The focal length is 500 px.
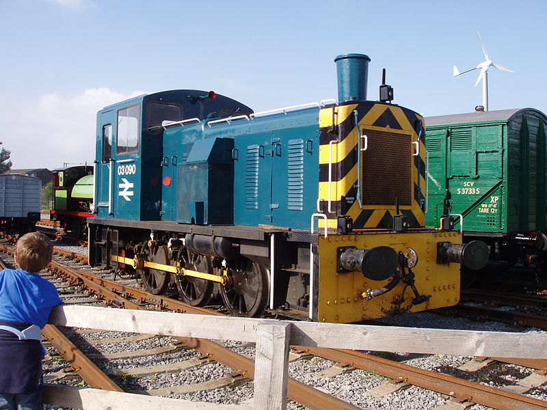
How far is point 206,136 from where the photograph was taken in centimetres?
765

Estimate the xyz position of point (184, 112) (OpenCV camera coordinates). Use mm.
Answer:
(-1533, -1591, 8586)

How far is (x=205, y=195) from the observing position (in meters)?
6.98

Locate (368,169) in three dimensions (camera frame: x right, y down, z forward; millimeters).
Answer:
(1143, -430, 5992)

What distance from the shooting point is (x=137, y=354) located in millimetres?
5344

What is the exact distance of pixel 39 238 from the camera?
297 cm

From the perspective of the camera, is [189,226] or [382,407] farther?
[189,226]

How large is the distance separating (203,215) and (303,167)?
5.64 feet

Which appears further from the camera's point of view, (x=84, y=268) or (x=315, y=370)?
(x=84, y=268)

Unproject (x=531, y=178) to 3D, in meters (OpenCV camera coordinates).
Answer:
(5.69, -0.58, 11.02)

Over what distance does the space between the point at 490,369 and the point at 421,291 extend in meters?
1.24

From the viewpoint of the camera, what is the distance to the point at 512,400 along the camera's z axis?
392cm

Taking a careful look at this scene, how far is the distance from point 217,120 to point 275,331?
534 centimetres

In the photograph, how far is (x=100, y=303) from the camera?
8.11m

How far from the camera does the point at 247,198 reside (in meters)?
6.96

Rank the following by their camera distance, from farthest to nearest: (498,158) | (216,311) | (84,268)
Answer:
(84,268), (498,158), (216,311)

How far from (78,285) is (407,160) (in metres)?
6.78

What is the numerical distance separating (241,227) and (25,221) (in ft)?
57.7

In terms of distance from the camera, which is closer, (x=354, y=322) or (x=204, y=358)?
(x=204, y=358)

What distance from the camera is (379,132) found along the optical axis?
6074 mm

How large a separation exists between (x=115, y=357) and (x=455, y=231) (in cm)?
433

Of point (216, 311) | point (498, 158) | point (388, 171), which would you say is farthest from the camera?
point (498, 158)

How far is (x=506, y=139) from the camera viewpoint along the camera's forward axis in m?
10.1
